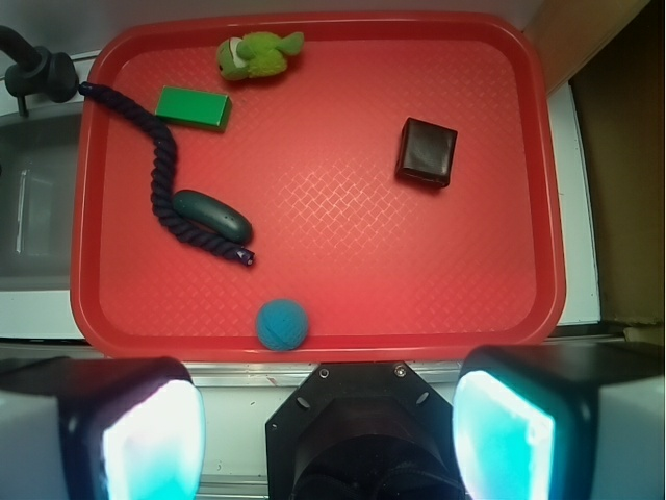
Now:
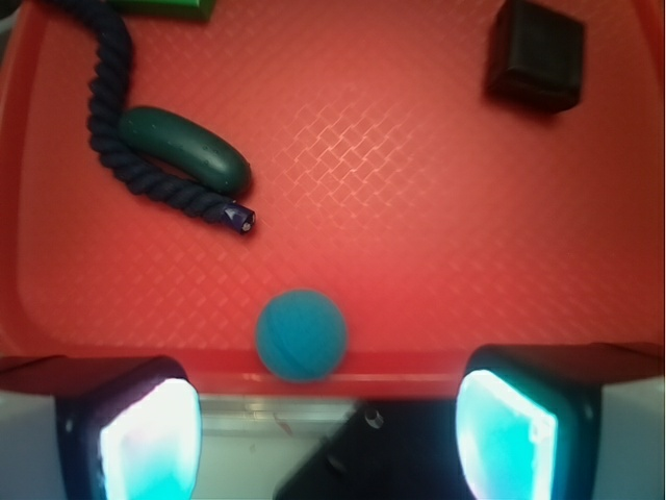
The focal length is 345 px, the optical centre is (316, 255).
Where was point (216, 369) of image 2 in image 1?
[231, 347]
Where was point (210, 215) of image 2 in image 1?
[228, 255]
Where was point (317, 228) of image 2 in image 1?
[292, 262]
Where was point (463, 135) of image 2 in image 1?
[380, 204]
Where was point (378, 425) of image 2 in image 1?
[326, 377]
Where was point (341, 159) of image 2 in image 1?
[307, 220]
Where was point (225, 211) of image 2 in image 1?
[237, 253]
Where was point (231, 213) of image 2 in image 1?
[241, 254]
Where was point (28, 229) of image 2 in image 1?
[107, 263]
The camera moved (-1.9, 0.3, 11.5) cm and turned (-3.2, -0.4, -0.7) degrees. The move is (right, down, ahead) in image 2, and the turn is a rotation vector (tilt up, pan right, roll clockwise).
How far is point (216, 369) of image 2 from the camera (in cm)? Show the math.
Match in image 1: (231, 347)
Lens distortion: small
With the camera's turn undone = (231, 347) rotated by (3.2, 0.4, 0.7) degrees = (234, 325)
Shift in y = 325 − 369 = -44 px
Pixels from centre = 325 − 255 = 70 px
Depth = (focal length × move down − pixels from centre × move ahead) ÷ shift = (345 × 0.3 − 70 × 11.5) ÷ (-44) = (103.5 − 805) ÷ (-44) = -701.5 ÷ (-44) = 15.9 cm
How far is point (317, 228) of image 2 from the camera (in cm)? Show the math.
Match in image 1: (292, 262)
Lens distortion: small
With the camera's turn undone = (292, 262) rotated by (3.2, 0.4, 0.7) degrees = (294, 242)
Shift in x = 294 − 317 = -23 px
Pixels from centre = 294 − 316 = -22 px
Depth = (focal length × move right − pixels from centre × move ahead) ÷ shift = (345 × (-1.9) − (-22) × 11.5) ÷ (-23) = (-655.5 − (-253)) ÷ (-23) = -402.5 ÷ (-23) = 17.5 cm
